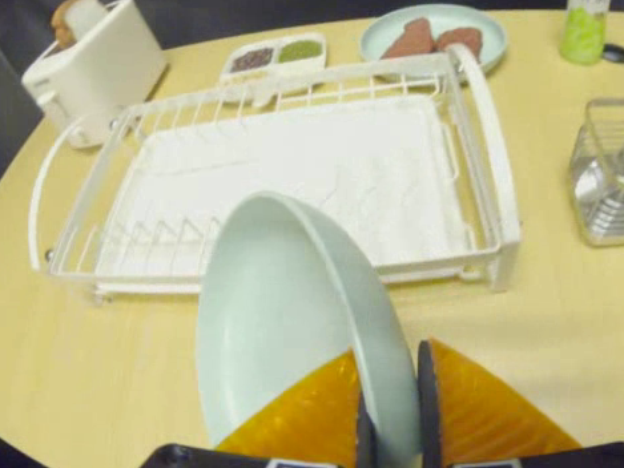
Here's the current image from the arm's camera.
Q: Along the viewing direction, how far away is the pale plate located at column 285, row 313? Write numbers in words.
A: Twenty-four centimetres.
Q: Pick the nearer of the small two-part dish located at column 274, row 55 and the toaster located at column 96, row 68.
A: The toaster.
Q: When you look at this picture and think about how far things are from the camera, which would you say is nearer, the white dish rack located at column 285, row 173 or the point at column 471, row 222?
A: The point at column 471, row 222.
Q: How far back from the lens is the point at column 523, row 31? Write numbers in words.
A: Fifty-one centimetres.
